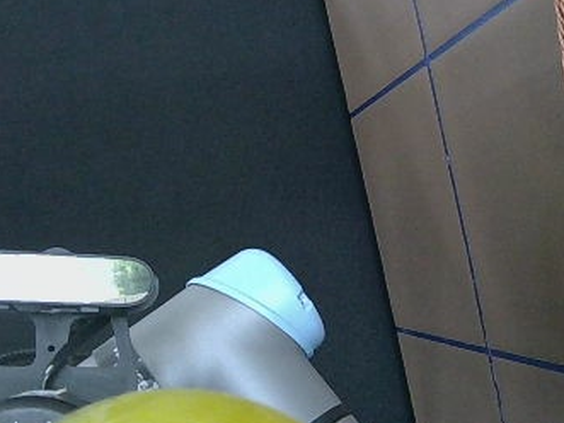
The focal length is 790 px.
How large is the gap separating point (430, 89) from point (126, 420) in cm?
97.6

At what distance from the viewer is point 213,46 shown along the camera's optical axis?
1.411m

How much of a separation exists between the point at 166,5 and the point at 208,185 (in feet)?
1.042

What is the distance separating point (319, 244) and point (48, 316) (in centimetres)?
108.8

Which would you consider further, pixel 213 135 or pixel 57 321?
pixel 213 135

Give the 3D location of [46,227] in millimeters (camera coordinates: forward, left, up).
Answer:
(1349, 394, -28)

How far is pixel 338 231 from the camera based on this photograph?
1427mm

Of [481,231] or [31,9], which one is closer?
[481,231]

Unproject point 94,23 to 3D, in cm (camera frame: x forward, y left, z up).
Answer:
(138.1, 31.8, 31.9)

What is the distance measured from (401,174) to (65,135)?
572 millimetres

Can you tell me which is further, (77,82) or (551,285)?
(77,82)

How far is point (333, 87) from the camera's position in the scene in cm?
144.0

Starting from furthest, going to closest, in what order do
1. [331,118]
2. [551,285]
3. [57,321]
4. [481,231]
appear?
[331,118] > [481,231] > [551,285] > [57,321]

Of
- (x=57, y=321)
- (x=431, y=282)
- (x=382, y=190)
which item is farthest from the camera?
(x=382, y=190)

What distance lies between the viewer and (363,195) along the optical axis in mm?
1435

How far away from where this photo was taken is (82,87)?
1.372m

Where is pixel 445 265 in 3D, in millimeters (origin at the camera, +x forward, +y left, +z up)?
(1125, -236, -77)

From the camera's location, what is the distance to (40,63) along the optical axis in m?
1.363

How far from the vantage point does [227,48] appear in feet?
4.642

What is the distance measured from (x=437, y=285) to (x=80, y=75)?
2.285 feet

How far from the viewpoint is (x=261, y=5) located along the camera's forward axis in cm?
142.9

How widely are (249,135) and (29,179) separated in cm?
37.9

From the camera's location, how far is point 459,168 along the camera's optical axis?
101.3 cm
